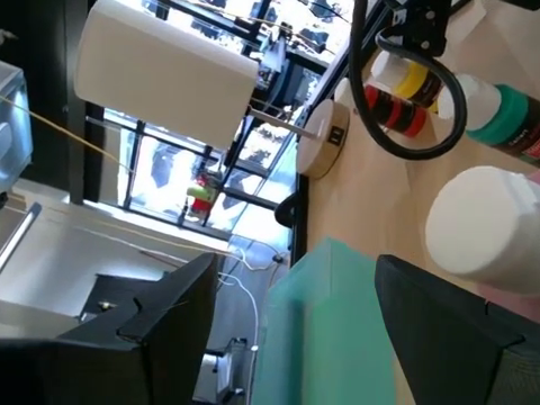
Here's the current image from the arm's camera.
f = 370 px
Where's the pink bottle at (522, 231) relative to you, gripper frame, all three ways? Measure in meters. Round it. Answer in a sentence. The fingertips will meet the pink bottle at (522, 231) after a gripper-frame move of 0.04m right, 0.02m up and 0.03m back.
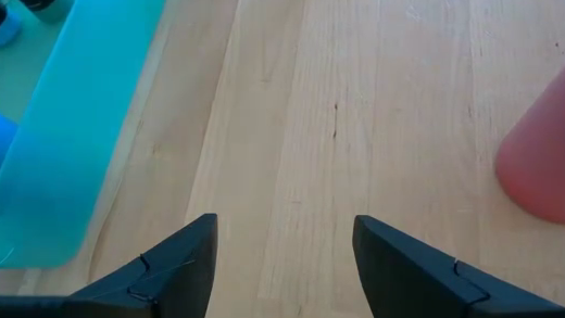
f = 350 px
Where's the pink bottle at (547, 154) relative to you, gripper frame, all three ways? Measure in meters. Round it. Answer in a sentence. The fingertips will meet the pink bottle at (547, 154) after a gripper-frame move of 0.09m right, 0.02m up and 0.02m forward.
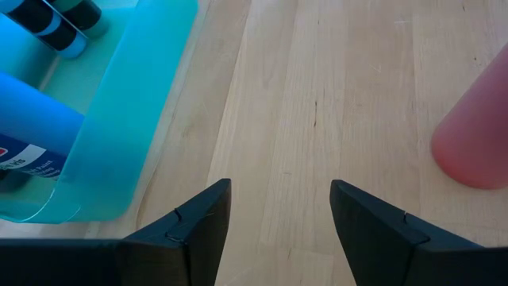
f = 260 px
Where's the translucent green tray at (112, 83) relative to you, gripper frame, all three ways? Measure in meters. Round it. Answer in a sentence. The fingertips will meet the translucent green tray at (112, 83) after a gripper-frame move of 0.11m left, 0.04m up and 0.07m forward.
